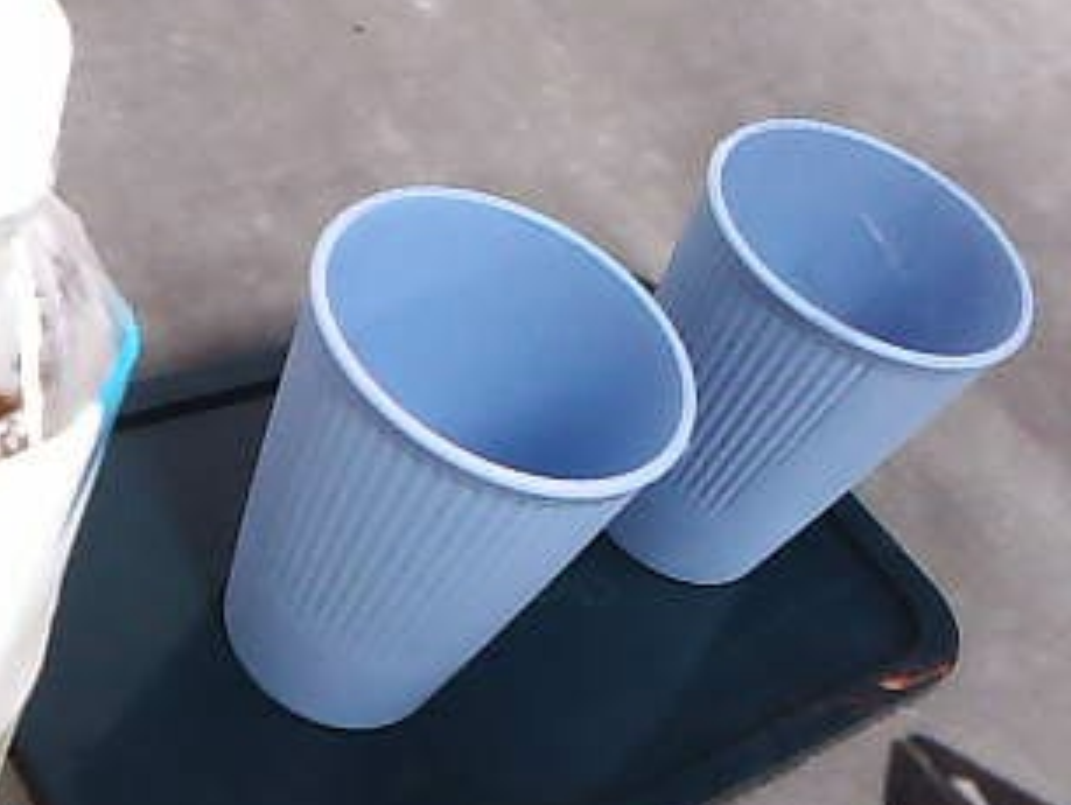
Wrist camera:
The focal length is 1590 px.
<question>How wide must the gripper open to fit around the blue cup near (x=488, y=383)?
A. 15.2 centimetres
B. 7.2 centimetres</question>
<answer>B</answer>
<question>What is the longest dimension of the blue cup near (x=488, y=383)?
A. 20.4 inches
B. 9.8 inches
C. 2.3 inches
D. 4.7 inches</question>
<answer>D</answer>
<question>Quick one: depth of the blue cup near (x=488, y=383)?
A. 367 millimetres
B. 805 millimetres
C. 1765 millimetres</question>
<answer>A</answer>
